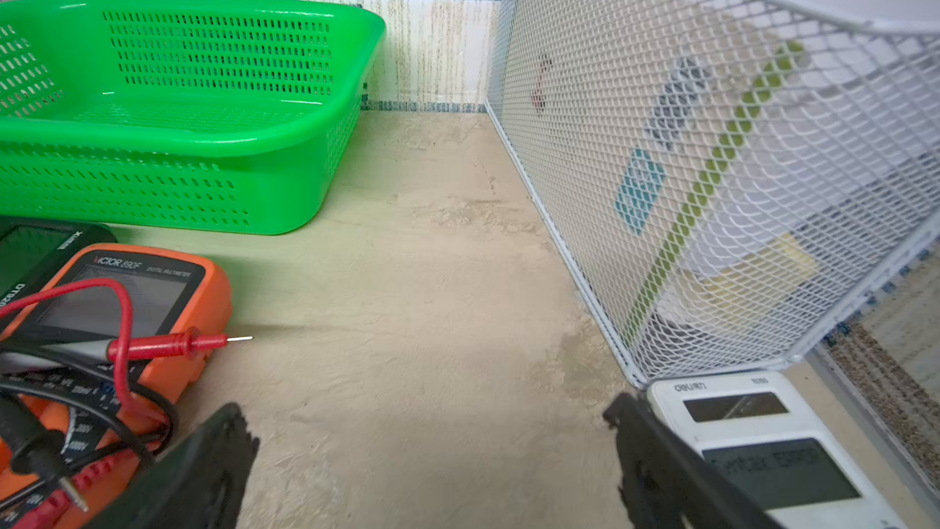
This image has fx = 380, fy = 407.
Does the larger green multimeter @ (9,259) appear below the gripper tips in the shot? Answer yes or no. no
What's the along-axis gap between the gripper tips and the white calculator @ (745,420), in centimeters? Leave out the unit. 6
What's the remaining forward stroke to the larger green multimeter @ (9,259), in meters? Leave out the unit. 0.12
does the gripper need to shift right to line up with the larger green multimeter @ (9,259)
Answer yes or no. no
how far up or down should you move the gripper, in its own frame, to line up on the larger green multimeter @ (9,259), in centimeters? down: 4
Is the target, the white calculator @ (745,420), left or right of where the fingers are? right
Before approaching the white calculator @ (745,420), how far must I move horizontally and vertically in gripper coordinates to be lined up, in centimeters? right: 15 / down: 8
